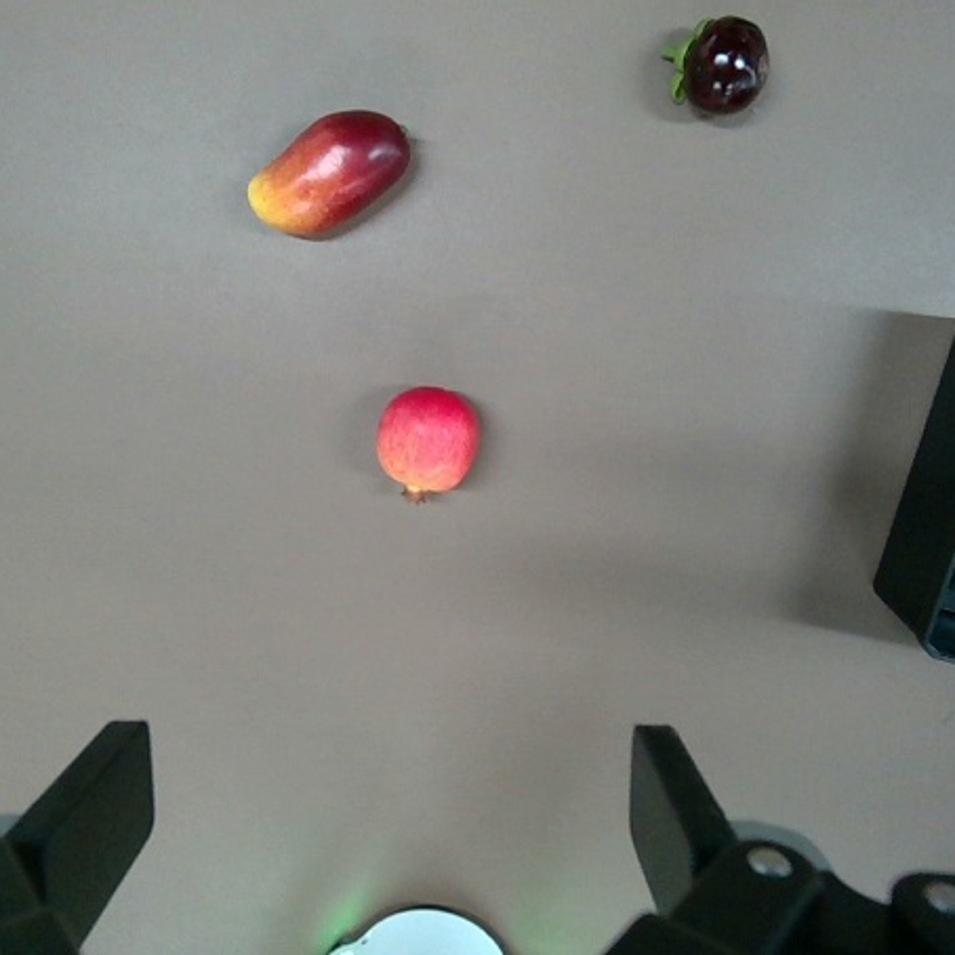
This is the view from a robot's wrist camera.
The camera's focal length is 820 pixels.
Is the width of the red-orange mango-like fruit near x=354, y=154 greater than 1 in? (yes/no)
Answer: yes
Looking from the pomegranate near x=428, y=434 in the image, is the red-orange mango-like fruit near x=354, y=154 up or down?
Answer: up
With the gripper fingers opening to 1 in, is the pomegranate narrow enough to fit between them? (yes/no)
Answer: no
